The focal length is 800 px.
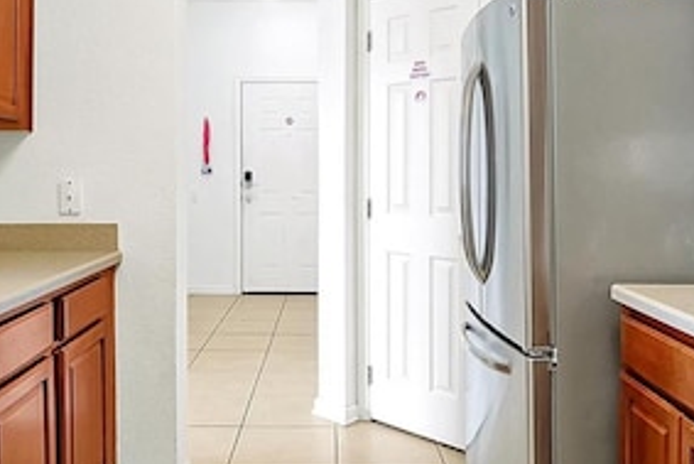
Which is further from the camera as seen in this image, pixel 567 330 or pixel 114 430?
pixel 114 430

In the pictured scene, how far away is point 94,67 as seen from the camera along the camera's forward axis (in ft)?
9.43

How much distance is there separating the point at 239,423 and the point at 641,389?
7.46 feet

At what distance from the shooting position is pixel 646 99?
7.15 ft

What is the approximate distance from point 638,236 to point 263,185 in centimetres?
592

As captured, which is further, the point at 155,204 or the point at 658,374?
the point at 155,204

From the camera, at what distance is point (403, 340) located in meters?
3.73

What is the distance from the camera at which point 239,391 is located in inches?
172

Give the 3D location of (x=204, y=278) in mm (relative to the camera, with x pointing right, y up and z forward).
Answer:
(-1383, -455, 7760)

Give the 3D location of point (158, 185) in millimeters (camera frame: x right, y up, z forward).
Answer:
(-685, 168, 2894)

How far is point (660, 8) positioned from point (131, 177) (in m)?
1.82

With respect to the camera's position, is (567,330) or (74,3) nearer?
(567,330)

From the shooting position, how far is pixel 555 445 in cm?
219

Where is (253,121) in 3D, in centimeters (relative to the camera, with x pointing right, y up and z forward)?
(-91, 107, 779)

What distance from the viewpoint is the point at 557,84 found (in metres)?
2.17

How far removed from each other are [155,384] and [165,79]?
110 cm

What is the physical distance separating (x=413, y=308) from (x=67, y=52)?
1.83 m

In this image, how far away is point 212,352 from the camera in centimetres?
530

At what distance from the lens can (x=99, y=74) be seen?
2.88 metres

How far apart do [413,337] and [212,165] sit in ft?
14.9

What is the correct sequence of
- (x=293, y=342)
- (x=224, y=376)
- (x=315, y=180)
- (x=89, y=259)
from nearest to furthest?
(x=89, y=259)
(x=224, y=376)
(x=293, y=342)
(x=315, y=180)

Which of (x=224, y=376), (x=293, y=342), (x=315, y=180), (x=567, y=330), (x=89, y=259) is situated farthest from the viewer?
(x=315, y=180)

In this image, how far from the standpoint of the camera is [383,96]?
12.4 feet
